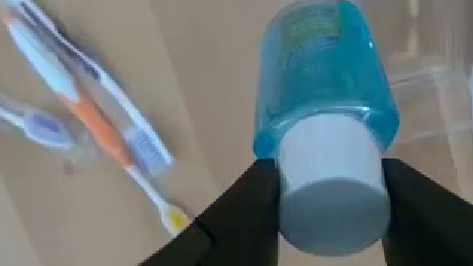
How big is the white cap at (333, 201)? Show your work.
True size ≈ 2.8 cm
Edge pixels: (330, 114), (336, 254)
Size in pixels = √((336 − 330)² + (254 − 114)²) = 140 px
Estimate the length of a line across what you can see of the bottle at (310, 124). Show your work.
True size ≈ 3.2 cm
Edge pixels: (255, 122), (396, 129)
Size in pixels = √((396 − 255)² + (129 − 122)²) = 141 px
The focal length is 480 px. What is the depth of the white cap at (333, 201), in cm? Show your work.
Distance = focal length × true size ÷ size in pixels = 480 × 2.8 ÷ 140 = 9.6 cm
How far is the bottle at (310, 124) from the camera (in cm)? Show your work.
Distance = focal length × true size ÷ size in pixels = 480 × 3.2 ÷ 141 = 10.9 cm
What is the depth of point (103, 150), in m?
0.297
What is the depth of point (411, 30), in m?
0.254
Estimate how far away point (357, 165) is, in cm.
9.2
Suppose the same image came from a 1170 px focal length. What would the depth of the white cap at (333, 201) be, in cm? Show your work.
Distance = focal length × true size ÷ size in pixels = 1170 × 2.8 ÷ 140 = 23.4 cm
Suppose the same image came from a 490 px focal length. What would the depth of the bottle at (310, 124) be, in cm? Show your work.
Distance = focal length × true size ÷ size in pixels = 490 × 3.2 ÷ 141 = 11.1 cm
